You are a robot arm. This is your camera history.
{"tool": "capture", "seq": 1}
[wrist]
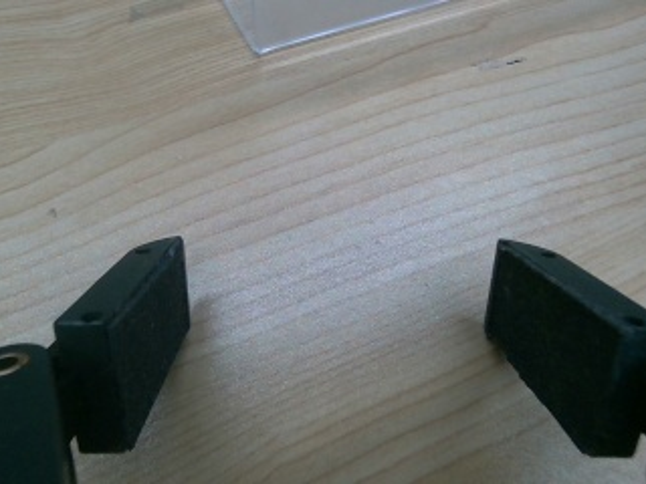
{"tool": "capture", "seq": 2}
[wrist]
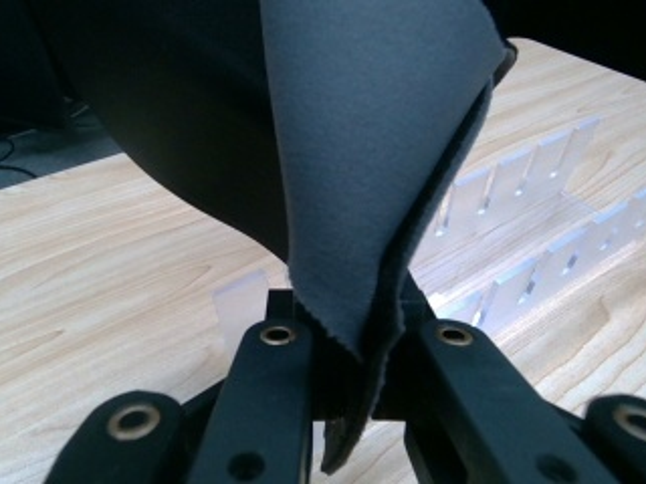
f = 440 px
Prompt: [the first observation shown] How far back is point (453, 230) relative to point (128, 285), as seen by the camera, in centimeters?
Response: About 8.7 cm.

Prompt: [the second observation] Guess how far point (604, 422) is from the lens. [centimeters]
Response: Estimated at 6.1 cm.

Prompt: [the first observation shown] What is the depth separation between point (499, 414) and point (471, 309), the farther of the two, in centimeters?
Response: By about 2.3 cm.

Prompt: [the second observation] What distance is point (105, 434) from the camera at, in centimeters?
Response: Maybe 5.5 cm.

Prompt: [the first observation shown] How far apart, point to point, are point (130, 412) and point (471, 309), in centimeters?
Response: Around 11.9 cm.

